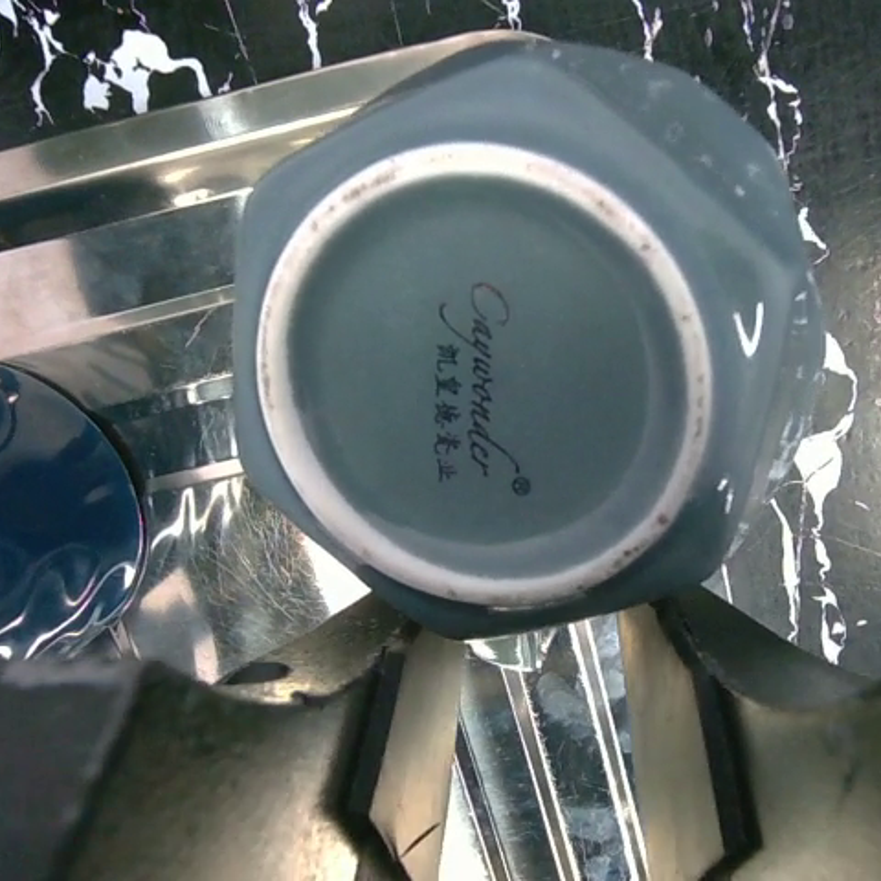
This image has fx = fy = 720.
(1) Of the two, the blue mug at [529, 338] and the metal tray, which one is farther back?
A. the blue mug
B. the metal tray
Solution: B.
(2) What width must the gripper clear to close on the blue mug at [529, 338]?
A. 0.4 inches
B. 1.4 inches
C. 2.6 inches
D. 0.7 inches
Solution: C.
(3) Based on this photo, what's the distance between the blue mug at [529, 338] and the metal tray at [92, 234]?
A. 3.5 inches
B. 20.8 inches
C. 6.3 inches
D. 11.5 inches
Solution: C.
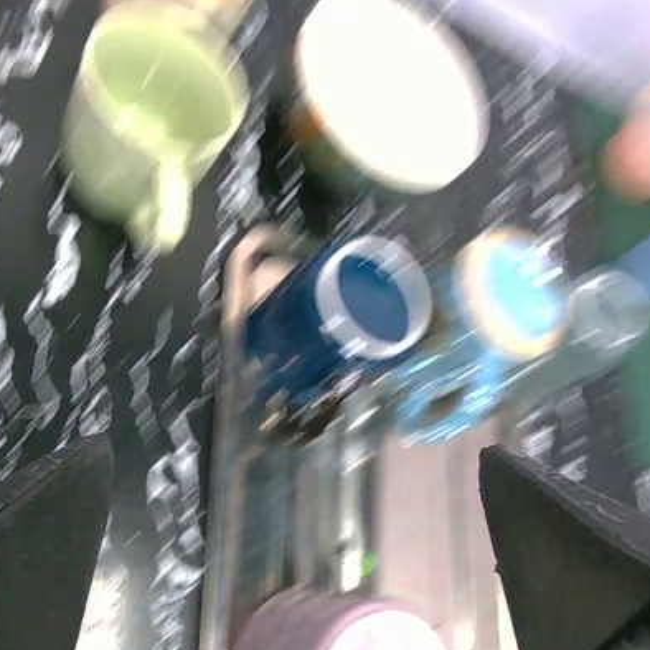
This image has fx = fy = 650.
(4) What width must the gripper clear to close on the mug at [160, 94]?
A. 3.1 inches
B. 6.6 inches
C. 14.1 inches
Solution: A.
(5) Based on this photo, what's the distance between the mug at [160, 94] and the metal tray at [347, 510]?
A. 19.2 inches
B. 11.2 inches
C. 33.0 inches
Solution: B.
